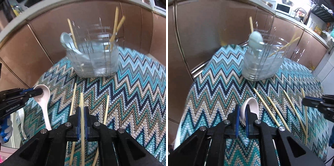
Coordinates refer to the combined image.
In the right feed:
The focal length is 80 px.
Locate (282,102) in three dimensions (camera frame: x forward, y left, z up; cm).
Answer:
(22.7, -9.8, -6.0)

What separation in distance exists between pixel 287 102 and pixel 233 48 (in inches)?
13.38

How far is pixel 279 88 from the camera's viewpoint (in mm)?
262

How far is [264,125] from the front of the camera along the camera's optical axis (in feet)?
0.24

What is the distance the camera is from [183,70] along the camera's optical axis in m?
0.23

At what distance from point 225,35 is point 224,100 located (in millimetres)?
338

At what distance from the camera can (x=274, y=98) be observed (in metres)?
0.23

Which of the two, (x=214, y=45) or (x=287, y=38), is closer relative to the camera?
(x=214, y=45)

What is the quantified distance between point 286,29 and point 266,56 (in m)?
1.06

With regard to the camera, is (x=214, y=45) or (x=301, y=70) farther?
(x=301, y=70)

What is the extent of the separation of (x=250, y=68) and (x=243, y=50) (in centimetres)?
20.1

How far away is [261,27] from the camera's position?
0.66 metres

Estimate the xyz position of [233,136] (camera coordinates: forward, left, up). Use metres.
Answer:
(0.063, 0.016, -0.053)

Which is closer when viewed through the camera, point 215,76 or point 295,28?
point 215,76

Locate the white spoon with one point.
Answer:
(251, 108)

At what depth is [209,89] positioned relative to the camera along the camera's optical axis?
0.654 feet

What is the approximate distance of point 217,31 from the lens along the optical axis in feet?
0.92

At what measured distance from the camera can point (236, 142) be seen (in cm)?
13.2

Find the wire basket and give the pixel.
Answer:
(262, 61)
